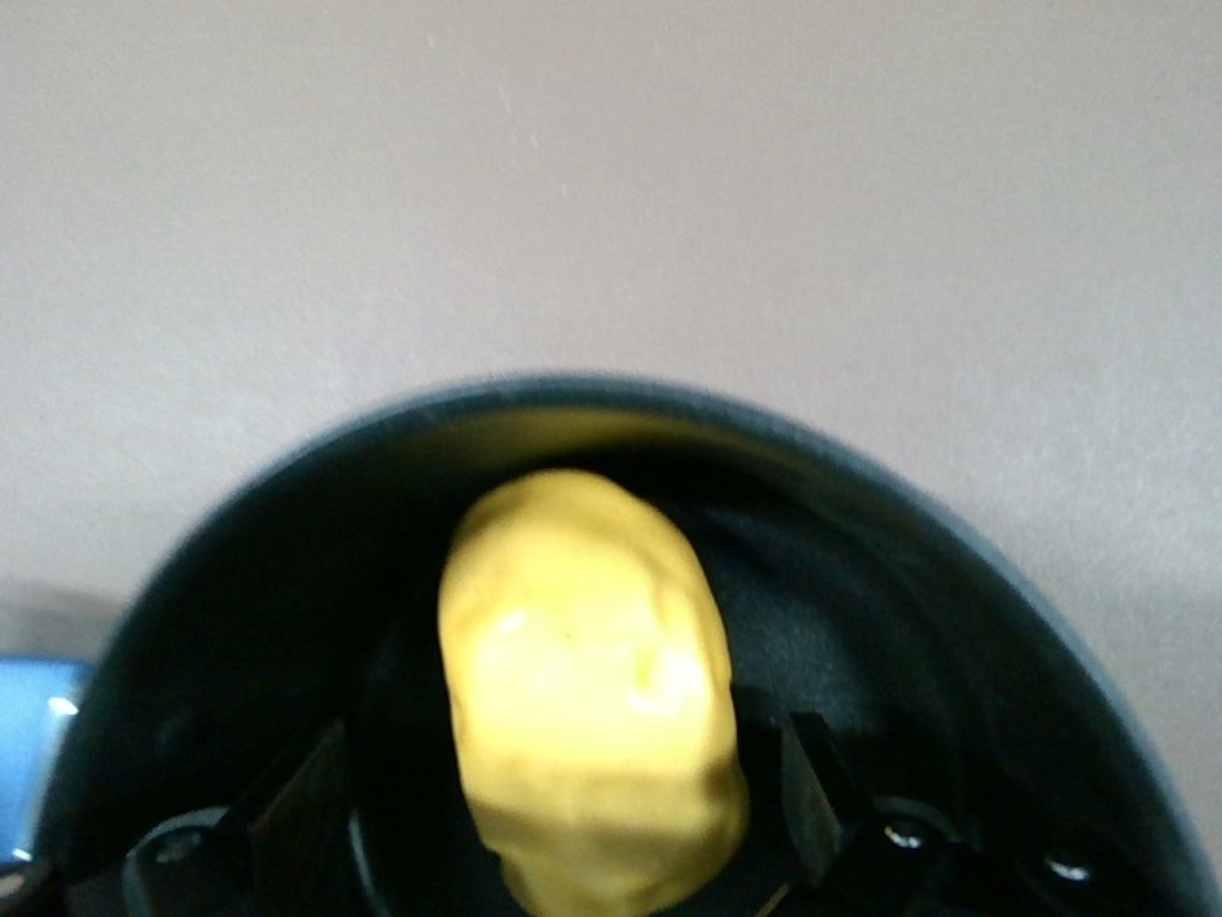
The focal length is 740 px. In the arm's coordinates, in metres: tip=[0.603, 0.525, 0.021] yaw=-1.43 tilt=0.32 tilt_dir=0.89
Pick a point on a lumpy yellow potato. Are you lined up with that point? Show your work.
Lumpy yellow potato: pixel (583, 635)
Spot straight below the gripper: (567, 730)
Gap right in the picture ≈ 0.012 m
Gap up in the picture ≈ 0.023 m
Picture right, in the arm's axes = (cos(yaw), sin(yaw)) = (cos(-1.43), sin(-1.43)) = (0.140, -0.990)
Picture up, in the arm's axes = (-sin(yaw), cos(yaw)) = (0.990, 0.140)
Move = gap right · picture right + gap up · picture up = 0.012 · (0.140, -0.990) + 0.023 · (0.990, 0.140) = (0.024, -0.009) m
New position = tip + move = (0.603, 0.525) + (0.024, -0.009) = (0.627, 0.516) m
Length of the move = √(0.024² + (-0.009)²) = 0.026 m
Lined up (within 0.02 m)? 0.026 ≥ 0.02, so no
